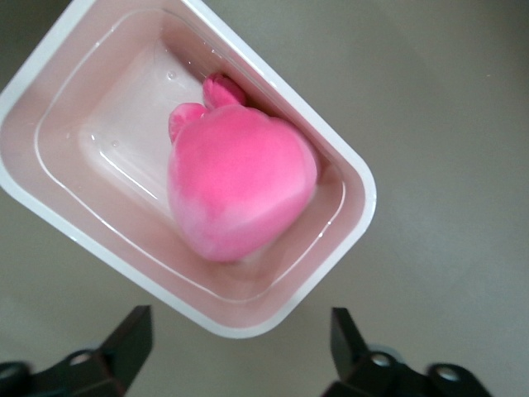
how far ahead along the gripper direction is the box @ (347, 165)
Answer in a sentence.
The forward offset of the box @ (347, 165) from the gripper's fingertips along the gripper's axis is 17.0 cm.
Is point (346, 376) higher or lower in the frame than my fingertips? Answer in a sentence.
Point (346, 376) is lower in the frame.
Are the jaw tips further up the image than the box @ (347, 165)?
No.
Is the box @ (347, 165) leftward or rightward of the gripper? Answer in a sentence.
The lateral correction needed for the box @ (347, 165) is to the right.
